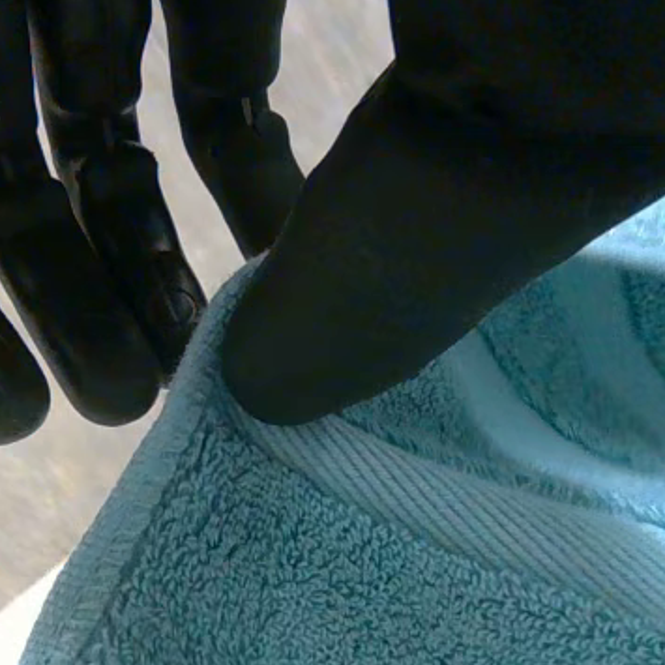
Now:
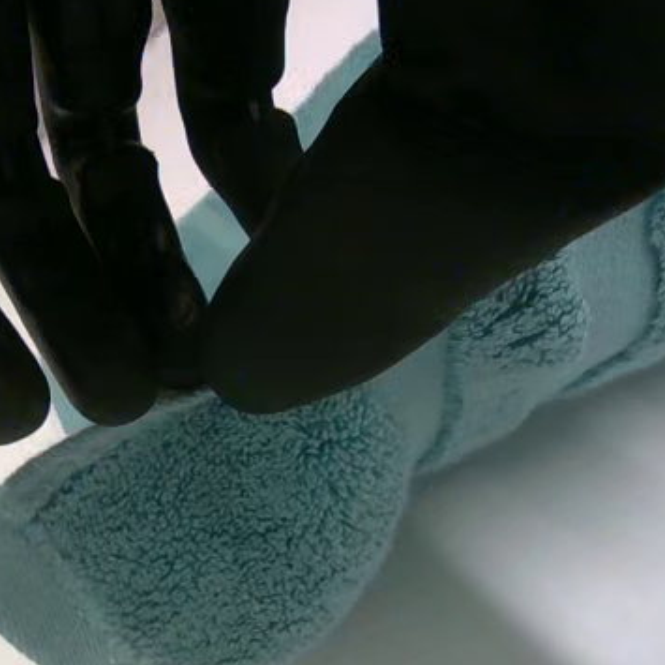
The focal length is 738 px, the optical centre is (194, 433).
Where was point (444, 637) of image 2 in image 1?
out of view
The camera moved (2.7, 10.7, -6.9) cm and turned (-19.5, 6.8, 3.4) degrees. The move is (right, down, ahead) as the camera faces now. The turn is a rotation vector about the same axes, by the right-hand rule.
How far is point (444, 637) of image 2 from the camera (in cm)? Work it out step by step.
Match in image 1: out of view, so can't triangulate
Depth by eye ≈ 23.5 cm
